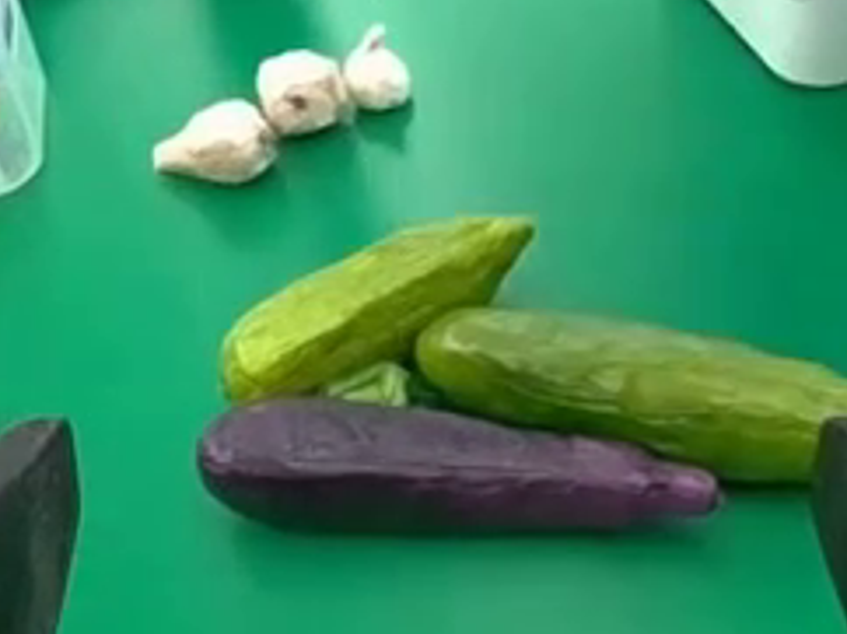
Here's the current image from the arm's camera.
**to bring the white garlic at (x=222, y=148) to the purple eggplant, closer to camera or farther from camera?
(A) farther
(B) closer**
(B)

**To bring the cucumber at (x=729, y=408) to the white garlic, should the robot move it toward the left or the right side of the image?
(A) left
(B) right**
(A)

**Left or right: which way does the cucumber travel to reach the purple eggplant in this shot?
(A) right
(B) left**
(B)

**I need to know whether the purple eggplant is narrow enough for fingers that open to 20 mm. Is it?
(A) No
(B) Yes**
(A)

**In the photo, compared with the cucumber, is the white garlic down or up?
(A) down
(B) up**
(B)

